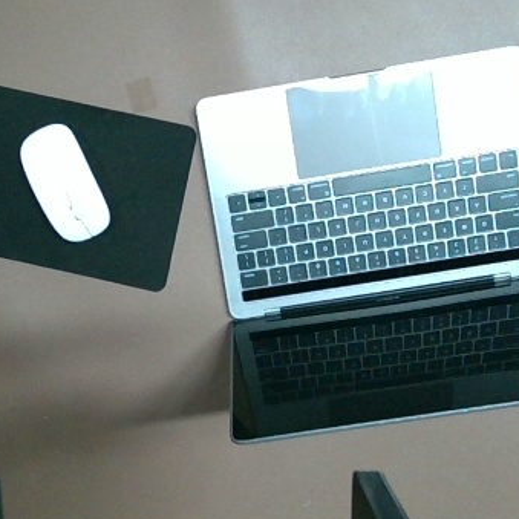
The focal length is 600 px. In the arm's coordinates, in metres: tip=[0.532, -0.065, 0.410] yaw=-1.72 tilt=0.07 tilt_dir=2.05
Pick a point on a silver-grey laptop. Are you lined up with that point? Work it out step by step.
Silver-grey laptop: at (377, 184)
Where the gripper would land: (231, 273)
Error right in the image ≈ 0.137 m
Error up in the image ≈ 0.082 m
Image right, in the arm's axes = (cos(yaw), sin(yaw)) = (cos(-1.72), sin(-1.72)) = (-0.149, -0.989)
Image up, in the arm's axes = (-sin(yaw), cos(yaw)) = (0.989, -0.149)
Move = error right × image right + error up × image up = 0.137 × (-0.149, -0.989) + 0.082 × (0.989, -0.149) = (0.061, -0.148) m
Target = tip + move = (0.532, -0.065) + (0.061, -0.148) = (0.593, -0.213) m
Distance to move = √(0.061² + (-0.148)²) = 0.160 m
Lined up (within 0.02 m)? 0.160 ≥ 0.02, so no
